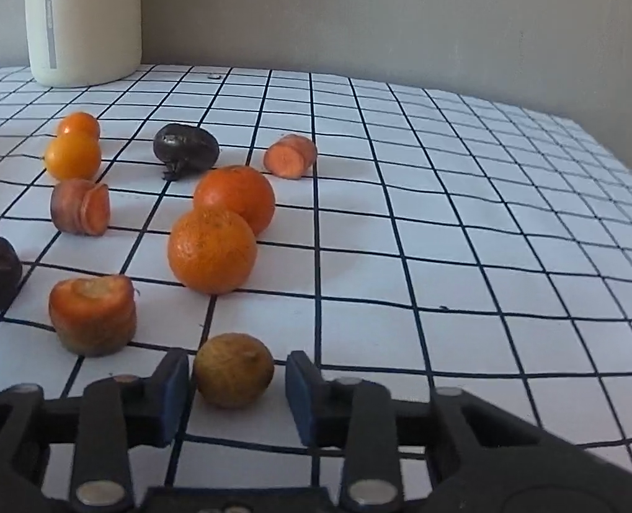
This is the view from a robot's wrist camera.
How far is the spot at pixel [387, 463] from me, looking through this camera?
Roughly 67 millimetres.
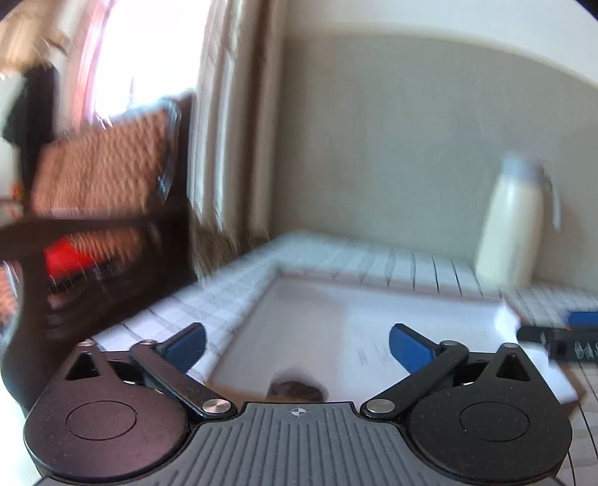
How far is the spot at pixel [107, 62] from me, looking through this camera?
Roughly 1163 millimetres.
